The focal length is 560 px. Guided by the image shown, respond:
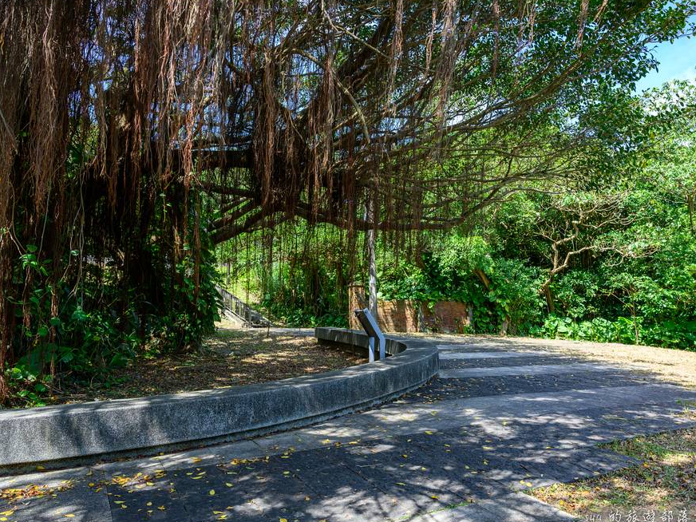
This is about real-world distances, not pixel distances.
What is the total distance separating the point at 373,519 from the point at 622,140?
6549mm

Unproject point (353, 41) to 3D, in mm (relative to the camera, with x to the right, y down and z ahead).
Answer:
(55, -2242, 5688)

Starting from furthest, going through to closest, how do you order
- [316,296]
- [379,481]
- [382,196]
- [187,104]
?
[316,296]
[382,196]
[187,104]
[379,481]

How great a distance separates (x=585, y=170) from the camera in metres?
7.95

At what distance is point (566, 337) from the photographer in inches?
569

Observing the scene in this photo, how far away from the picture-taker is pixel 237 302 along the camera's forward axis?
19.4 m

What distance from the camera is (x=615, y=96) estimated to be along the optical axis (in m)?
7.27

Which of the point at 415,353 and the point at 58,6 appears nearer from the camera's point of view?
the point at 58,6

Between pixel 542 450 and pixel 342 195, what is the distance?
331cm

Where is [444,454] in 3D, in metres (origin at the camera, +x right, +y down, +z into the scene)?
(0.66, 1.32, 3.78)

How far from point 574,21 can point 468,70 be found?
1.27 meters

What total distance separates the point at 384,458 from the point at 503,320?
12.4 metres

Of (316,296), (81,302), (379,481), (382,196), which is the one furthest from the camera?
(316,296)

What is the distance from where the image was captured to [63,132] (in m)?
4.06

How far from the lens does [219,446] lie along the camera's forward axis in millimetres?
3934

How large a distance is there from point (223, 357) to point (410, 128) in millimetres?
3922

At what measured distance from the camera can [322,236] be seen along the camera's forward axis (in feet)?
22.3

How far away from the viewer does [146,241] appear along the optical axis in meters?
6.57

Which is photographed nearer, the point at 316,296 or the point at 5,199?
the point at 5,199

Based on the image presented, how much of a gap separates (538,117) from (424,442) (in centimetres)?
504

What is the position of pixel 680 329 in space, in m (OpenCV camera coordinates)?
(7.91, 1.62, 13.02)

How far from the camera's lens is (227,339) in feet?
33.5
